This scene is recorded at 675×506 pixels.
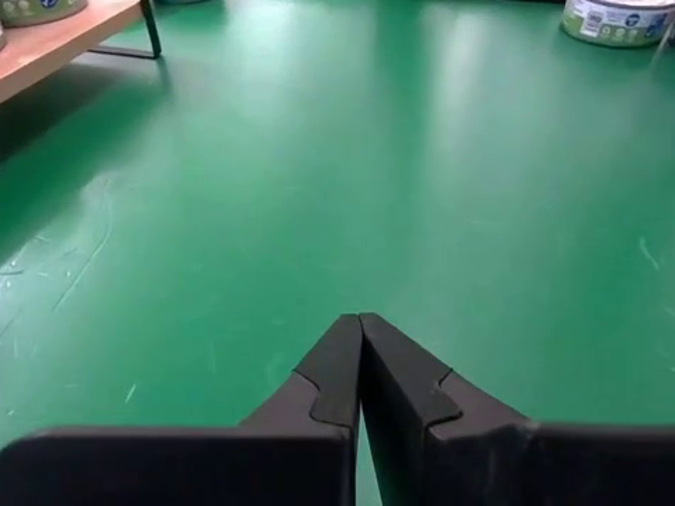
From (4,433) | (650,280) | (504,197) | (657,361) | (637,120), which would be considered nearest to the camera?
(4,433)

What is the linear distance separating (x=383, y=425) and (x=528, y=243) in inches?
6.56

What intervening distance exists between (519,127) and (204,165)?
0.659 ft

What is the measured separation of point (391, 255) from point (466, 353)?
59 millimetres

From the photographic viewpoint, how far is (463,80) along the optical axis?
347mm

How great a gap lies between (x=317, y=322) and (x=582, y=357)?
0.103 m

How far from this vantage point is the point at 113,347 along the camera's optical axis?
0.577 ft

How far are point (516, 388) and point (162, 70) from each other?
345mm

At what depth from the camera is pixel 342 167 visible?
265 mm

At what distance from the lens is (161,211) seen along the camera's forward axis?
236 millimetres

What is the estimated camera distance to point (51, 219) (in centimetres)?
23.1

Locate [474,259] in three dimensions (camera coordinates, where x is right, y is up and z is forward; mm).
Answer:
(63, -3, 212)

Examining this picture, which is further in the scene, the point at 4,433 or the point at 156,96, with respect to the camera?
the point at 156,96

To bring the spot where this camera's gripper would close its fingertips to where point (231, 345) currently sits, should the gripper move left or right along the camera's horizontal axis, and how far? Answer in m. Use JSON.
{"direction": "left", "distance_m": 0.048}

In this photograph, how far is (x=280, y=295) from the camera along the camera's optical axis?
0.641 feet

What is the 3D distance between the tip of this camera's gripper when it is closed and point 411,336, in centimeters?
7.6

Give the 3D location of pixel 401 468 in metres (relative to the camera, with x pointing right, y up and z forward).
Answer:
(0.010, -0.033, 0.070)

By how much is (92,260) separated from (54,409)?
7.6 centimetres

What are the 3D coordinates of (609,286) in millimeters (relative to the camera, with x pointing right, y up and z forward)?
(118, -14, 201)

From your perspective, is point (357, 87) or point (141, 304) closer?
point (141, 304)

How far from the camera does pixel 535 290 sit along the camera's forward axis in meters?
0.199

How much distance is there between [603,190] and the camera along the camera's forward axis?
25.0 cm

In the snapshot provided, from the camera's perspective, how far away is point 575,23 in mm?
396

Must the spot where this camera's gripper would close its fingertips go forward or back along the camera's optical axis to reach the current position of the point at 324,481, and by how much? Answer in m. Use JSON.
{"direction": "back", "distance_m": 0.075}

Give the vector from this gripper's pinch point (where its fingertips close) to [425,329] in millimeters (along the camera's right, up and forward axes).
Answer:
(29, -11, 74)

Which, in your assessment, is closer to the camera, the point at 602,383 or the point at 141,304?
the point at 602,383

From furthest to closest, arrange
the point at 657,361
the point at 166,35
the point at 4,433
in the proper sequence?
the point at 166,35, the point at 657,361, the point at 4,433
